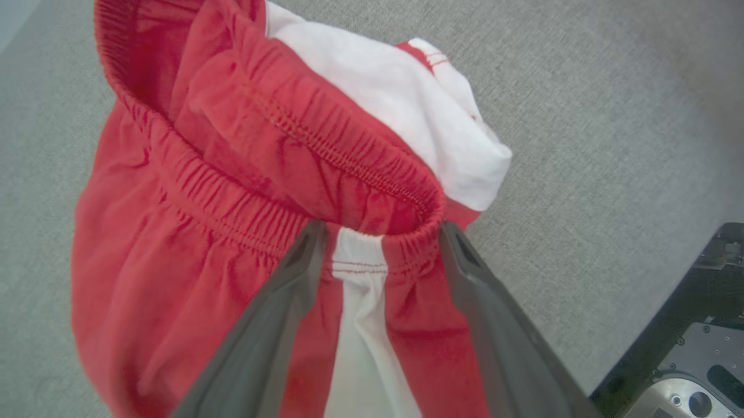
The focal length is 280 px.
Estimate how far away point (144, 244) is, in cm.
9.7
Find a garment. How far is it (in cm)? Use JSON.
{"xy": [288, 122], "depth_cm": 9.3}
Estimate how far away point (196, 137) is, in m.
0.11
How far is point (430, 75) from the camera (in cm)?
10.6
